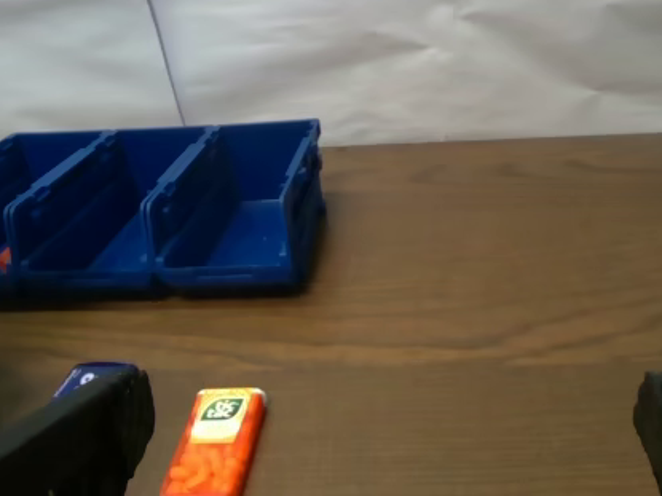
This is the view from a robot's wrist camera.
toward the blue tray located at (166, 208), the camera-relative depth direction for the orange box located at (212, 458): farther
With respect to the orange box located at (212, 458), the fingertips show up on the right side of the frame.
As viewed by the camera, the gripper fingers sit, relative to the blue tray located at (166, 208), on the right.
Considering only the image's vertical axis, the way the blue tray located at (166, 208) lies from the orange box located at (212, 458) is up.
